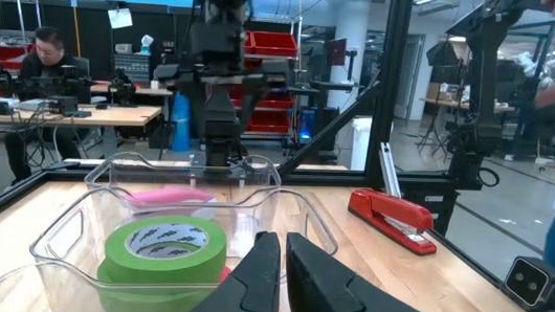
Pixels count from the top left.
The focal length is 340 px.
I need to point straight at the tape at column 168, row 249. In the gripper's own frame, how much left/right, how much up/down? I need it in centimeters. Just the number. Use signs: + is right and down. (-9.6, 11.5)
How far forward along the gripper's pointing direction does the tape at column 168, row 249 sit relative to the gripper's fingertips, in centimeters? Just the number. 20.3
